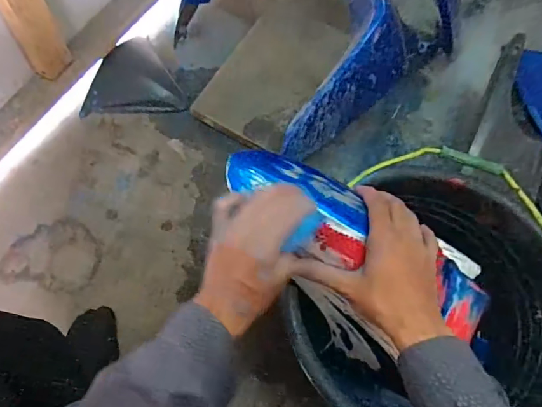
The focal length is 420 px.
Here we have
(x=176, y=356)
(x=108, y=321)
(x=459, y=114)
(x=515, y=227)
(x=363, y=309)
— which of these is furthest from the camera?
(x=459, y=114)

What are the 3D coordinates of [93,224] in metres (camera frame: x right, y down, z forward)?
(-0.340, 0.041, 0.758)

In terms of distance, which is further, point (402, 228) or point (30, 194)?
point (30, 194)

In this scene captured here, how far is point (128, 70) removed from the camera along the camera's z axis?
2.822ft

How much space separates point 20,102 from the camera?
71.3cm

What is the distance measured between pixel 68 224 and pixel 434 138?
0.713 m

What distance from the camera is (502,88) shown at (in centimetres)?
75.2

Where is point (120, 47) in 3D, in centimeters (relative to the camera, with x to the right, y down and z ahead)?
(-31.9, -32.4, 86.8)

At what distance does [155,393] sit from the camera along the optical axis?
34.5cm

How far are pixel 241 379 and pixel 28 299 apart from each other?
38.4cm

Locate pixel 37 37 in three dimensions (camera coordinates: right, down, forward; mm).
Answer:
(-386, -272, 662)

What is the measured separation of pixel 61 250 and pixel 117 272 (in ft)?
0.379

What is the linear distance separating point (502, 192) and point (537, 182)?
0.243 meters

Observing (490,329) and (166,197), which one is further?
(166,197)

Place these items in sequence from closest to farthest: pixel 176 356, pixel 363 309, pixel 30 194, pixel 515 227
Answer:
pixel 176 356 → pixel 363 309 → pixel 515 227 → pixel 30 194

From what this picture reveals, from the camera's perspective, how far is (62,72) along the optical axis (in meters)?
0.728

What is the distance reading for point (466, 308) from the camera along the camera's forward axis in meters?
0.524

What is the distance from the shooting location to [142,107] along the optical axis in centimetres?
85.5

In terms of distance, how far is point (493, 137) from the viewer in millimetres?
758

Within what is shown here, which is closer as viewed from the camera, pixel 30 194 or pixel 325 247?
pixel 325 247

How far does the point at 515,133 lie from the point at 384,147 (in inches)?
7.89

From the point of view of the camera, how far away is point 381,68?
2.301 feet

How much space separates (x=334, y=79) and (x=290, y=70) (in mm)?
297
